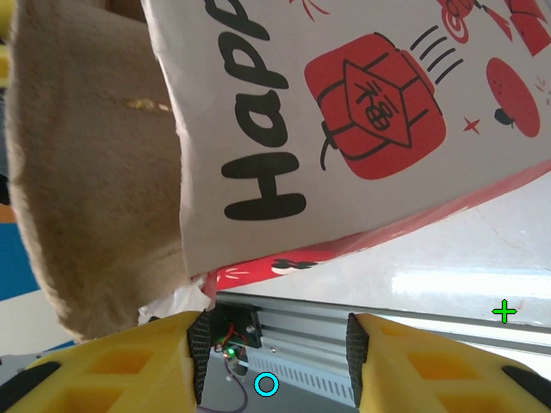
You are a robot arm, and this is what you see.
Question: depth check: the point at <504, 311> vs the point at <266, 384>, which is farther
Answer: point at <266, 384>

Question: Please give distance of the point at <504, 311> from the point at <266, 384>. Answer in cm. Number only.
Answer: 40.6

